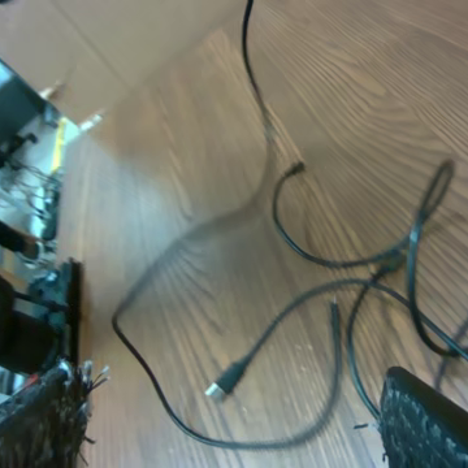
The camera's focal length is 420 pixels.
the small plug at [221, 389] distance from fingertips (inches): 13
